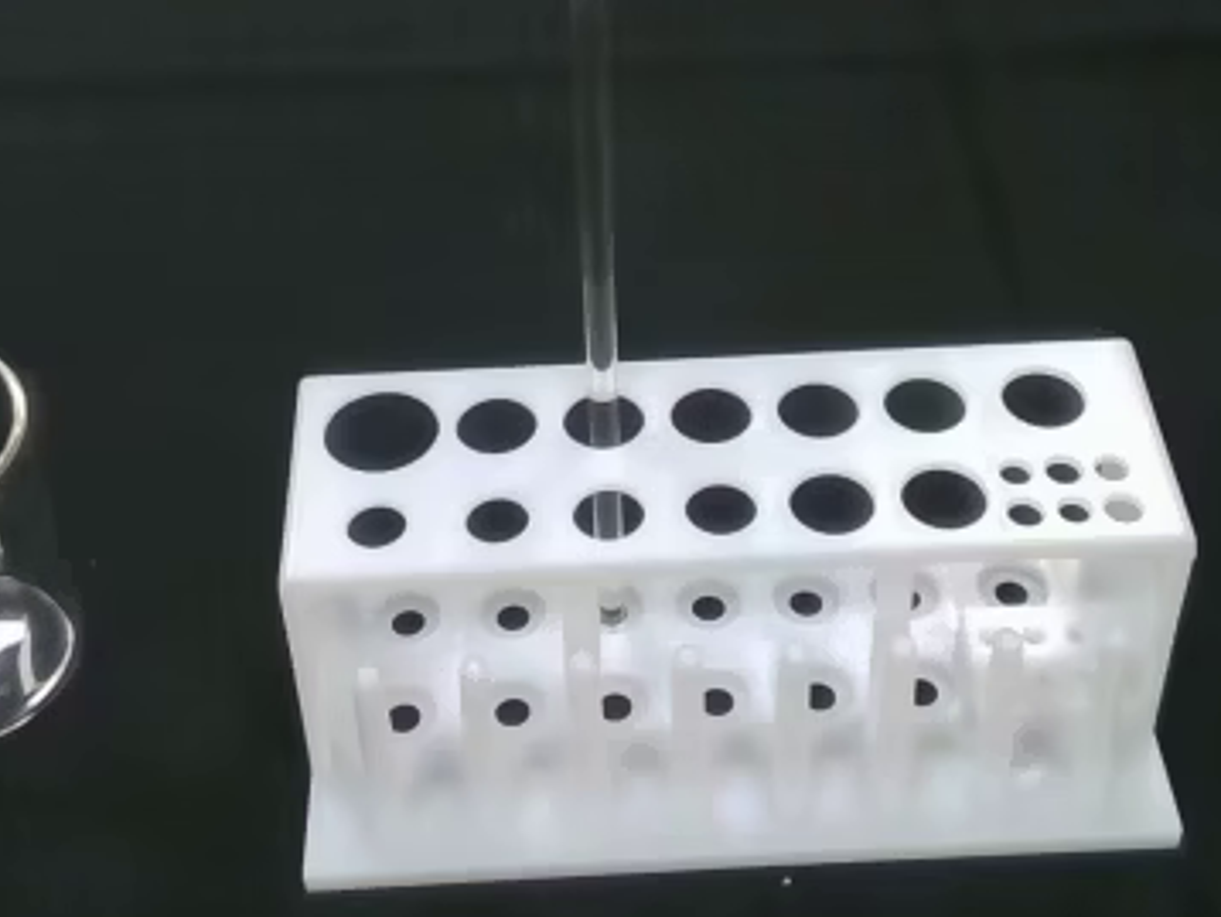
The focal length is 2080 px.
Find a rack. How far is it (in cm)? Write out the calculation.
Pixel: (707, 639)
Edge pixels: (289, 635), (1185, 586)
Span in the image = sqrt((1185 - 289)^2 + (635 - 586)^2) = 897 px
Actual span ≈ 22.6 cm
Depth = focal length * actual span / span in the image = 2080 * 22.6 / 897 = 52.4 cm
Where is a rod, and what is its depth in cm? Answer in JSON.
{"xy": [595, 144], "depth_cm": 50.8}
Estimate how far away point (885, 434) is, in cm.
54.5
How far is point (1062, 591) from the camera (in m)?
0.528
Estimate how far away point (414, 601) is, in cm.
52.4
